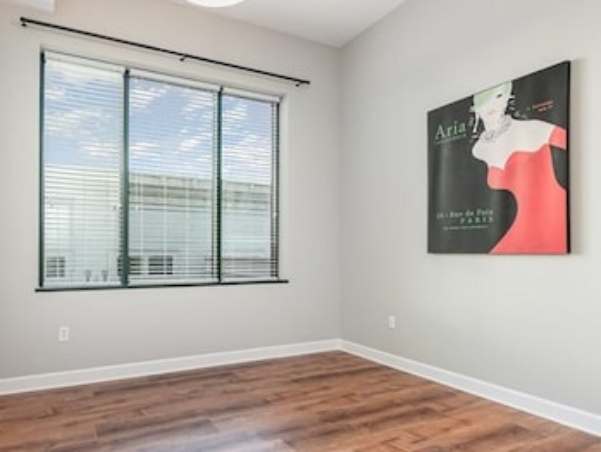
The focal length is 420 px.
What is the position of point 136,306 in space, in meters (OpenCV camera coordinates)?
(-1.42, 0.69, 3.34)

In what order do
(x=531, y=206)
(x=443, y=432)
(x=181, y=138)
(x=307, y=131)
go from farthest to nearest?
(x=307, y=131)
(x=181, y=138)
(x=531, y=206)
(x=443, y=432)

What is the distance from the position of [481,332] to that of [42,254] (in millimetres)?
3421

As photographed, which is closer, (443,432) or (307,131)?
(443,432)

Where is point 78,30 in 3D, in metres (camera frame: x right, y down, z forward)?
(-1.80, -1.55, 3.18)

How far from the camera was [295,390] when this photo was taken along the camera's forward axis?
3.17m

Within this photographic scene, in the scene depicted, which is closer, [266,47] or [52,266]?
[52,266]

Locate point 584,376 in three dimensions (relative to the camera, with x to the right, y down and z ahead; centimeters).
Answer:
(165, 93, 280)

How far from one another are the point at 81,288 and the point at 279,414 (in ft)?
6.01

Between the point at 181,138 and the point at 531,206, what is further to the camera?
the point at 181,138

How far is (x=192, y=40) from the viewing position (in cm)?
380

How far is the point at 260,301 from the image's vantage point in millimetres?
4078

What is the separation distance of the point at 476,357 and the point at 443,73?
2257 mm

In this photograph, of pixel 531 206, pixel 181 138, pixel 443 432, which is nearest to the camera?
pixel 443 432

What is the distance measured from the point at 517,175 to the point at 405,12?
192 centimetres

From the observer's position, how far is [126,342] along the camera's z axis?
3.27m

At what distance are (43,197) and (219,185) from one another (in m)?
1.57

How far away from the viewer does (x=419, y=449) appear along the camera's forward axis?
2.33 m

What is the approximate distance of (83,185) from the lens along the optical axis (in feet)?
10.6

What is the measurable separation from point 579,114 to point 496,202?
0.68 meters

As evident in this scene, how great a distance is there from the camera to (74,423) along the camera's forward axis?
230cm

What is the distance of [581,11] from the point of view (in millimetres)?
2962

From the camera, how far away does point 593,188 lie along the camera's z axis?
2830 mm
